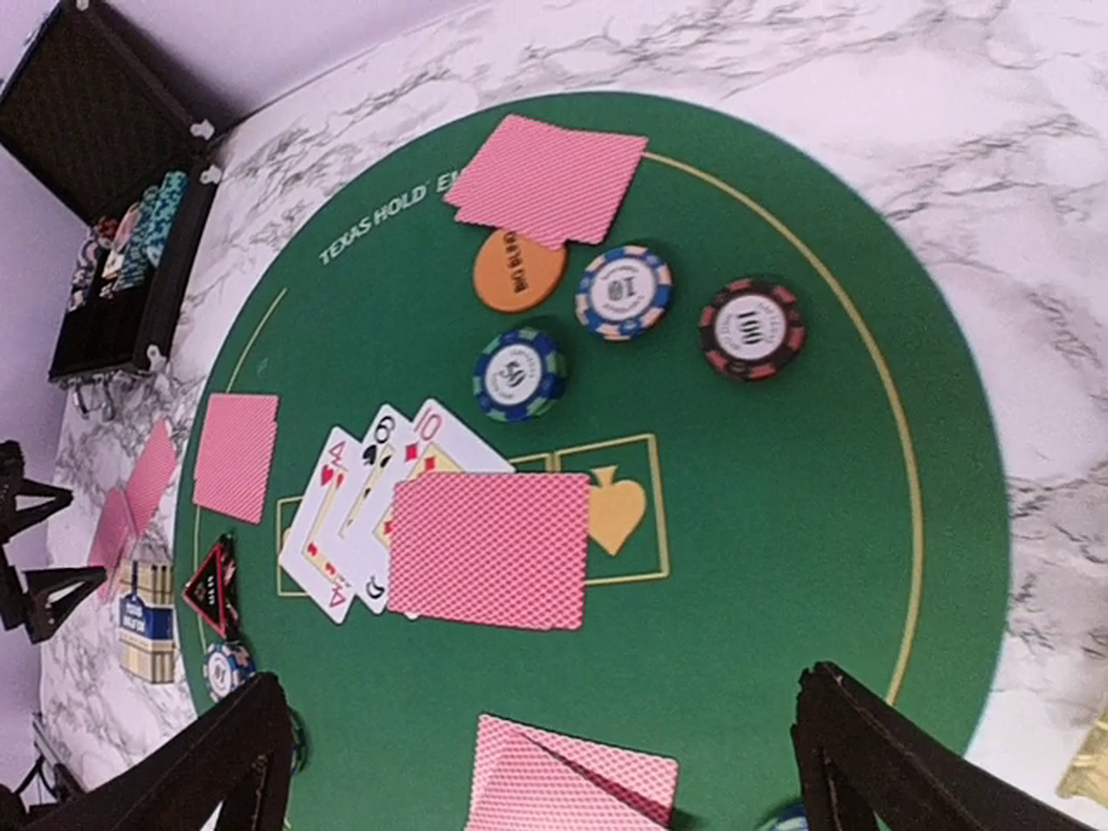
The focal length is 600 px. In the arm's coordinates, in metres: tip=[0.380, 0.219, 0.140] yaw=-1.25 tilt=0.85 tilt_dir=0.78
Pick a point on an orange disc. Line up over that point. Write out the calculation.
Orange disc: at (516, 272)
Going straight down, the gripper lands at: (700, 639)
Offset right in the picture ≈ -0.073 m
Offset up in the picture ≈ 0.164 m
Picture right, in the arm's axes = (cos(yaw), sin(yaw)) = (cos(-1.25), sin(-1.25)) = (0.315, -0.949)
Picture up, in the arm's axes = (-sin(yaw), cos(yaw)) = (0.949, 0.315)
Move = offset right × picture right + offset up × picture up = -0.073 × (0.315, -0.949) + 0.164 × (0.949, 0.315) = (0.133, 0.121) m
Goal = tip + move = (0.380, 0.219) + (0.133, 0.121) = (0.513, 0.340) m
Length of the move = √(0.133² + 0.121²) = 0.180 m
Lined up before moving (within 0.02 m)? 0.180 ≥ 0.02, so no
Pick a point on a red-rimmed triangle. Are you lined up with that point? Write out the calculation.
Red-rimmed triangle: at (210, 592)
Going straight down, the gripper lands at: (700, 639)
Offset right in the picture ≈ -0.297 m
Offset up in the picture ≈ 0.008 m
Picture right, in the arm's axes = (cos(yaw), sin(yaw)) = (cos(-1.25), sin(-1.25)) = (0.315, -0.949)
Picture up, in the arm's axes = (-sin(yaw), cos(yaw)) = (0.949, 0.315)
Move = offset right × picture right + offset up × picture up = -0.297 × (0.315, -0.949) + 0.008 × (0.949, 0.315) = (-0.086, 0.284) m
Goal = tip + move = (0.380, 0.219) + (-0.086, 0.284) = (0.294, 0.503) m
Length of the move = √((-0.086)² + 0.284²) = 0.297 m
Lined up (within 0.02 m)? 0.297 ≥ 0.02, so no
